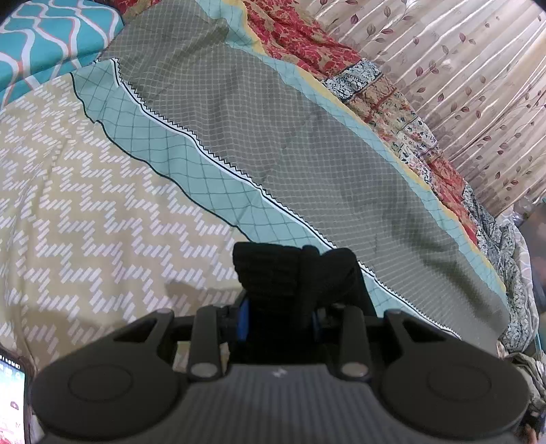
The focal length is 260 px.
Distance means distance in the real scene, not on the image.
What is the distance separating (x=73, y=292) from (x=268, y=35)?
0.713 metres

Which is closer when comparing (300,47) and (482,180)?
(300,47)

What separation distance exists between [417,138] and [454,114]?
1.452ft

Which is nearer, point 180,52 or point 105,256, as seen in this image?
point 105,256

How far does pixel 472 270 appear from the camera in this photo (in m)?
0.538

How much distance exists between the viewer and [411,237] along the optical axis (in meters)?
0.503

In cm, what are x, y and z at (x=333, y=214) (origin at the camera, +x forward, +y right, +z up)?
(43.0, 9.2, 3.6)

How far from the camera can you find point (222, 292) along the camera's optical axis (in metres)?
0.249

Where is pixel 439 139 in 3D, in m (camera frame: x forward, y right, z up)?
(1.021, 0.792, 0.475)

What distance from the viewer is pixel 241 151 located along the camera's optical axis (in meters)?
0.384

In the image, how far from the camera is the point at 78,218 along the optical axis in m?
0.201

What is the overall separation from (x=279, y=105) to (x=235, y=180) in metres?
0.198

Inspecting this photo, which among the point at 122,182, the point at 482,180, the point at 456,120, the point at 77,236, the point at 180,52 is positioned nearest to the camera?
the point at 77,236

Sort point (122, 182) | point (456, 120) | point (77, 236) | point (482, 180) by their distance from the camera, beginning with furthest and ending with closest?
point (482, 180) → point (456, 120) → point (122, 182) → point (77, 236)

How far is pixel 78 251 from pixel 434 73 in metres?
1.302

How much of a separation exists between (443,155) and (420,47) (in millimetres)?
497

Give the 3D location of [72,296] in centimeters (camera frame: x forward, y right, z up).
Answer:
(16.0, -17.9, -5.3)

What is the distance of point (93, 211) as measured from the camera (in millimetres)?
215

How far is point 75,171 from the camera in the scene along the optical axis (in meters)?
0.222

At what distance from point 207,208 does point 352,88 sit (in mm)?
657

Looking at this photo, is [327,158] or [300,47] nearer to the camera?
[327,158]

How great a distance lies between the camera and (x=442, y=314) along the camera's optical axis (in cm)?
46.8

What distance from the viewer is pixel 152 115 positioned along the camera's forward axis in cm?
32.7
